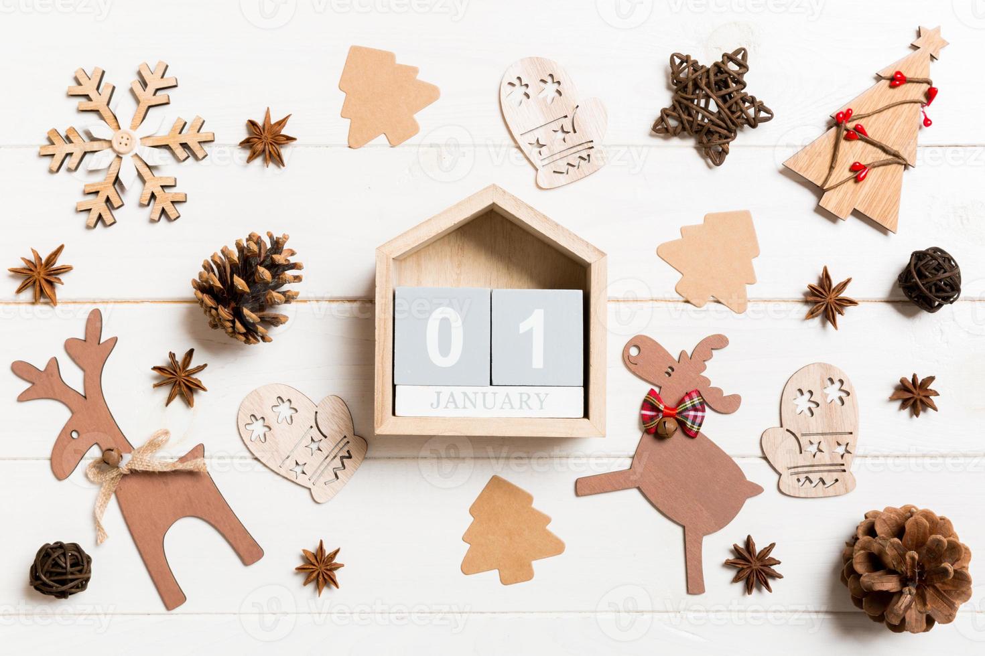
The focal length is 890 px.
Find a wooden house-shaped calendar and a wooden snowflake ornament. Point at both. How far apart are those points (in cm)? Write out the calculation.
Wooden house-shaped calendar: at (496, 278), depth ≈ 49.6 cm
Wooden snowflake ornament: at (126, 144), depth ≈ 49.9 cm
Difference in the image plane ≈ 21.9 cm
Depth difference = 49.9 - 49.6 = 0.3 cm
Straight-line distance = sqrt(difference in the image plane^2 + depth difference^2) = sqrt(21.9^2 + 0.3^2) = 21.9 cm
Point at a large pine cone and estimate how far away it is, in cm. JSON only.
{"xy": [907, 568], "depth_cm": 47.0}
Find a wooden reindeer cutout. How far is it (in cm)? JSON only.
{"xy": [135, 487], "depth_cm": 49.5}
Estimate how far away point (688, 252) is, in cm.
50.3
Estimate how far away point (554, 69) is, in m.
0.504
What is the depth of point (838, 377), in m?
0.504
